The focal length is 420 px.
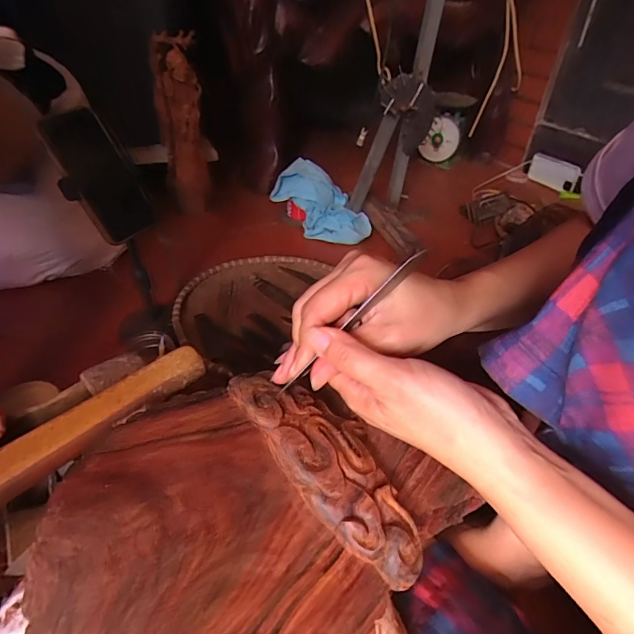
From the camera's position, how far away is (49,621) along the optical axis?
6.92 inches

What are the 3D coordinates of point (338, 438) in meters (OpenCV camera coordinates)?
(0.014, 0.077, 0.266)

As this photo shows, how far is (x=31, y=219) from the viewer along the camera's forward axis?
2.445ft

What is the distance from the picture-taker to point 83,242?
0.795 meters

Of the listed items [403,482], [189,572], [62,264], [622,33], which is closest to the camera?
[189,572]

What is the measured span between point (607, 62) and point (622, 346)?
1.216m

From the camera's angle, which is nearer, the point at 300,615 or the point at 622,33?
the point at 300,615

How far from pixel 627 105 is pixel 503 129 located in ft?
1.030

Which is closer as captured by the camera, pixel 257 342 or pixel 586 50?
pixel 257 342

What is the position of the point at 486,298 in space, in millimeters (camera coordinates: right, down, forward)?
(117, -13, 290)

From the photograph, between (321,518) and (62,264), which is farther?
(62,264)

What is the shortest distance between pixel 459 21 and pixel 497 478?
3.867 ft

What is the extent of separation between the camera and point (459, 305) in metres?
0.274

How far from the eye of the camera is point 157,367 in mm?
417

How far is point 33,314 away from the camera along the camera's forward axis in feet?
2.436

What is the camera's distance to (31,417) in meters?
0.434

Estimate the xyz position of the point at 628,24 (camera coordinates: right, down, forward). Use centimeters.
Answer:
(75.8, -71.1, 102.3)

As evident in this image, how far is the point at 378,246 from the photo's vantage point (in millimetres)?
946

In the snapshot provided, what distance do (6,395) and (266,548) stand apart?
0.495 m

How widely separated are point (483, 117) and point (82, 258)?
116.6 centimetres

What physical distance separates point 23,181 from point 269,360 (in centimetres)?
51.2

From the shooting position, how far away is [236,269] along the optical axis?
821mm

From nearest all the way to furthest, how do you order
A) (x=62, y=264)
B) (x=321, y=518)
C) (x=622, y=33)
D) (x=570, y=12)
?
1. (x=321, y=518)
2. (x=62, y=264)
3. (x=622, y=33)
4. (x=570, y=12)
